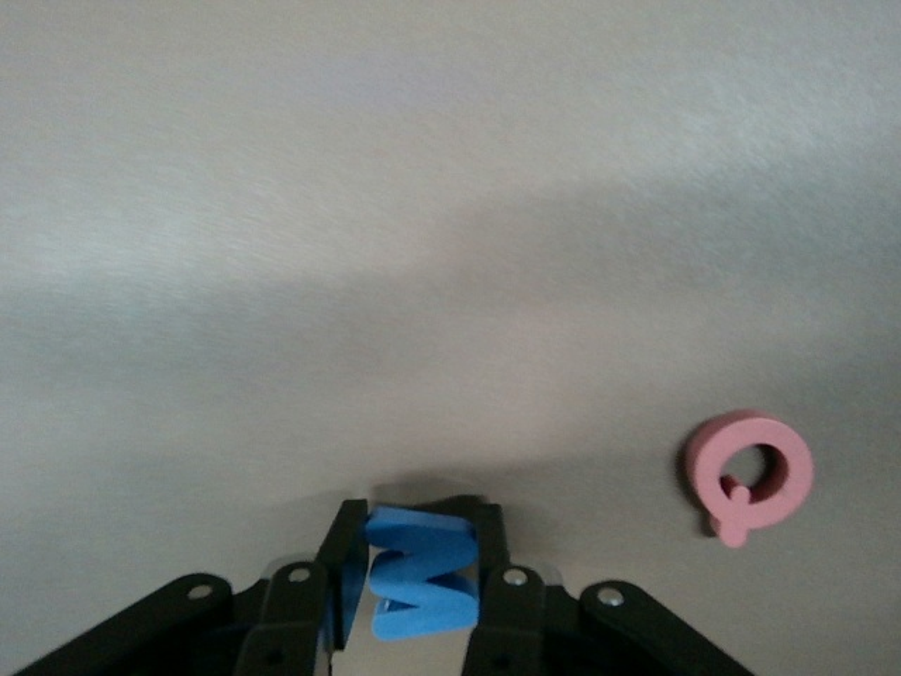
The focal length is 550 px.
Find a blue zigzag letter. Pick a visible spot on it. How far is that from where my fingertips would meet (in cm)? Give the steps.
Where the fingertips would meet: at (420, 550), depth: about 16.4 cm
Blue zigzag letter: at (427, 599), depth: about 14.6 cm
Ahead = object depth - fingertip depth = 14.6 - 16.4 = -1.8 cm
Right of the fingertips: about 0.3 cm
Down from the fingertips: about 0.6 cm
Straight-line distance = sqrt(ahead^2 + right^2 + down^2) = sqrt((-1.8)^2 + 0.3^2 + 0.6^2) = 1.9 cm
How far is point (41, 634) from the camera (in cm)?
17.8
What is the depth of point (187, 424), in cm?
16.2
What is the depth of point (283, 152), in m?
0.15
